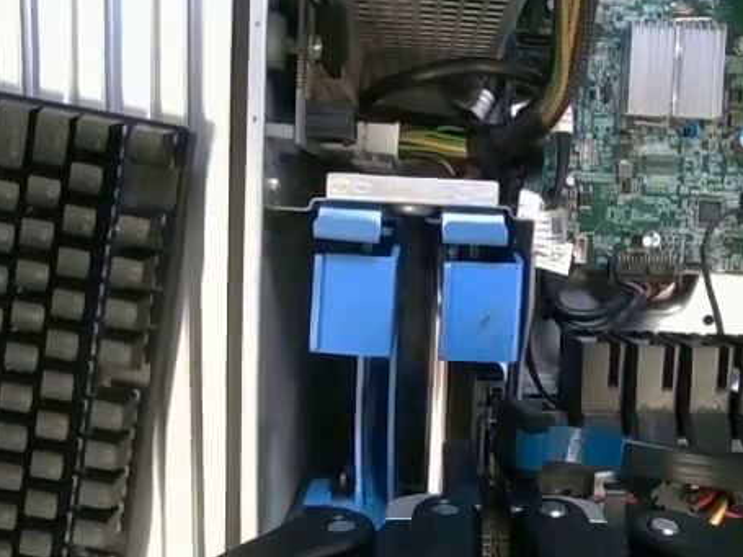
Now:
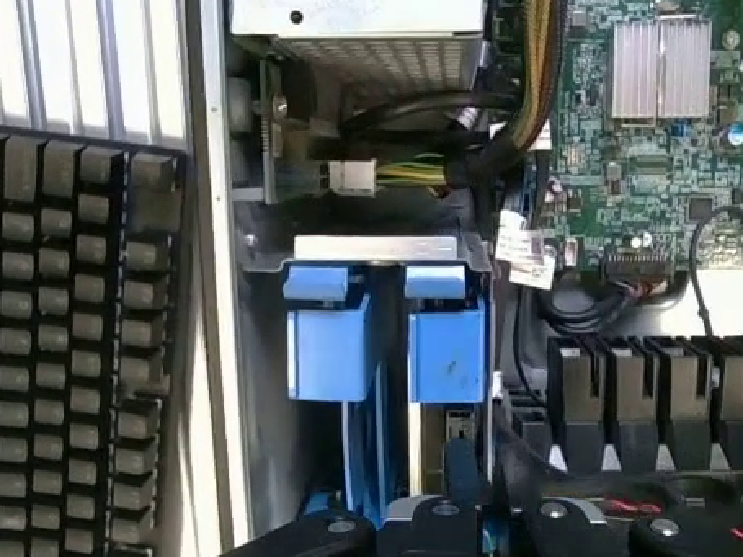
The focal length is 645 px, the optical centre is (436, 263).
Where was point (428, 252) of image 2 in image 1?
[468, 197]
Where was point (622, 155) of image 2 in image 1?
[634, 154]
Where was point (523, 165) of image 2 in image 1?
[543, 150]
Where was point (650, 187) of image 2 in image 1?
[661, 187]
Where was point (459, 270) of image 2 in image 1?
[499, 218]
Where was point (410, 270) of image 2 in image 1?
[447, 216]
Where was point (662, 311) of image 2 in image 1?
[668, 315]
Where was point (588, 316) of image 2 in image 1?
[597, 314]
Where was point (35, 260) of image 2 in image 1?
[16, 230]
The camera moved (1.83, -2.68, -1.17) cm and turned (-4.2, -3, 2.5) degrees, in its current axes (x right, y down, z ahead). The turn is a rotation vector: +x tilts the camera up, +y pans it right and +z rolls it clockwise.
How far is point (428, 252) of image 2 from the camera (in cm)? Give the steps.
Same point in image 1: (468, 197)
Lens distortion: small
Without the rotation = (468, 197) rotated by (4.2, 3, -2.5) degrees = (498, 146)
Shift in y = 146 - 252 = -106 px
Pixels from centre = 146 - 263 = -117 px
Depth = (focal length * move down - pixels from centre * move ahead) / shift = (645 * (-2.68) - (-117) * (-1.17)) / (-106) = (-1728.6 - 136.89) / (-106) = -1865.49 / (-106) = 17.6 cm
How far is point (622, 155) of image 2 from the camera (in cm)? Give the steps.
Same point in image 1: (634, 154)
Lens distortion: small
Without the rotation = (634, 154) rotated by (4.2, 3, -2.5) degrees = (669, 93)
Shift in y = 93 - 155 = -62 px
Pixels from centre = 93 - 263 = -170 px
Depth = (focal length * move down - pixels from centre * move ahead) / shift = (645 * (-2.68) - (-170) * (-1.17)) / (-62) = (-1728.6 - 198.9) / (-62) = -1927.5 / (-62) = 31.1 cm
